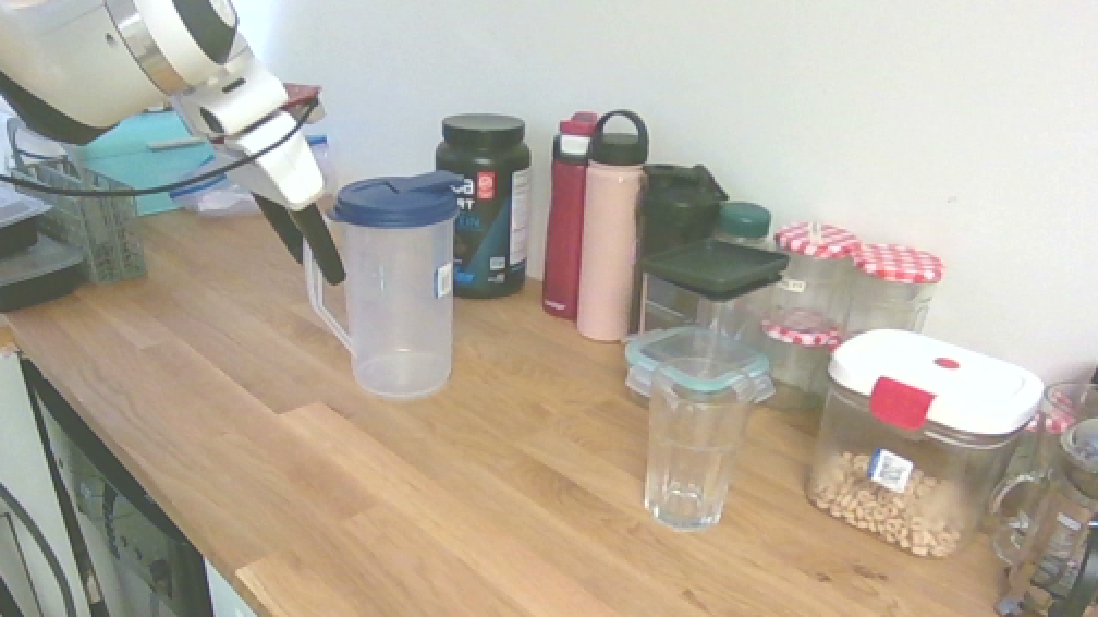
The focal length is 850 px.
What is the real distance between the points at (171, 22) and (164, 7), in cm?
1.0
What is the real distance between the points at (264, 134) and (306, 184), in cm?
5.2
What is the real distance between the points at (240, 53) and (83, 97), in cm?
15.4
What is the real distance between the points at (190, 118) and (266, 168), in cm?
9.0
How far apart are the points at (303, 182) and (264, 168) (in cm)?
3.5
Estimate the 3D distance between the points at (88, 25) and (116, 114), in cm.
6.6
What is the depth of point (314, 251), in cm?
81.1
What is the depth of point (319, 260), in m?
0.818
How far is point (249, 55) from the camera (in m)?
0.743
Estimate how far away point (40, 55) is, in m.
0.609
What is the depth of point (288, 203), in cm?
73.8
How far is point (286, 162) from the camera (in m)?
0.724
